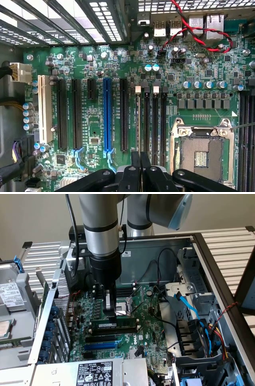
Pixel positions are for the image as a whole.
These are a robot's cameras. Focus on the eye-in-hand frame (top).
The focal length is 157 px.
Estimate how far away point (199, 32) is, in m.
0.160
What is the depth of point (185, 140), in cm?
19.2
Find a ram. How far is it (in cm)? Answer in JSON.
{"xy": [137, 119], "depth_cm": 19.7}
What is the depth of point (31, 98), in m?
0.208
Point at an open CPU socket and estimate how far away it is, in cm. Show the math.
Position in the image: (201, 154)
Edges: (169, 149), (233, 152)
Size in the image = sqrt((233 - 169)**2 + (152 - 149)**2) = 64 px
Physical size ~ 7.6 cm
Depth = focal length * physical size / size in the image = 157 * 7.6 / 64 = 18.6 cm
